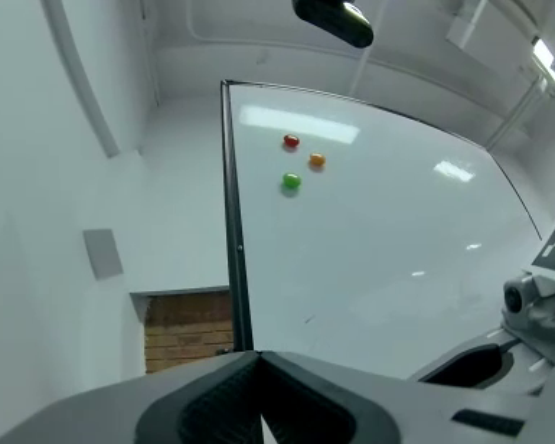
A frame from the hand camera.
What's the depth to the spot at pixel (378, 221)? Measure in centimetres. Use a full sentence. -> The spot at pixel (378, 221) appears at a camera distance of 33.7 centimetres.
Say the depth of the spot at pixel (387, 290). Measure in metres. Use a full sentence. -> Relative to the camera, the spot at pixel (387, 290) sits at a depth of 0.273 metres.
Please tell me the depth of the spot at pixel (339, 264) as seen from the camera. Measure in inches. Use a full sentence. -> The estimated depth of the spot at pixel (339, 264) from the camera is 10.9 inches.
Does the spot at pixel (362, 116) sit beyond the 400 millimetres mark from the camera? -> yes
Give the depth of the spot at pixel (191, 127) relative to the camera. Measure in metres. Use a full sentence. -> The z-distance from the camera to the spot at pixel (191, 127) is 1.472 metres.
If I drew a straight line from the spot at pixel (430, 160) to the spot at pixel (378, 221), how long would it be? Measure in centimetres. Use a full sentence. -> In the real scene, the spot at pixel (430, 160) and the spot at pixel (378, 221) are separated by 33.2 centimetres, point to point.
